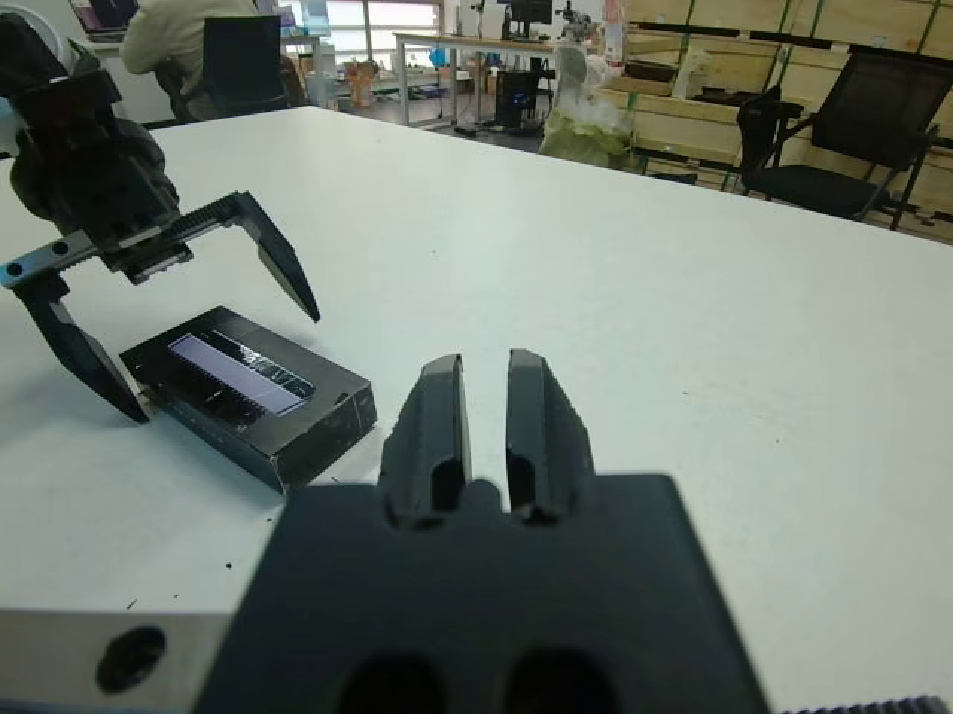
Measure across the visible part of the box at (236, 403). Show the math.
Real size ≈ 6.2 cm
Edge pixels: (209, 444), (283, 338)
Size in pixels = √((283 − 209)² + (444 − 338)²) = 129 px
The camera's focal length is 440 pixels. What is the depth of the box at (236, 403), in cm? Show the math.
Depth = focal length × real size ÷ size in pixels = 440 × 6.2 ÷ 129 = 21.1 cm
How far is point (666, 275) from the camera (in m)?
0.368
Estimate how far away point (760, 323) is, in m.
0.310
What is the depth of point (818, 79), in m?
1.953
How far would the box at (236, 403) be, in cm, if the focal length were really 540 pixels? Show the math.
Depth = focal length × real size ÷ size in pixels = 540 × 6.2 ÷ 129 = 26.0 cm
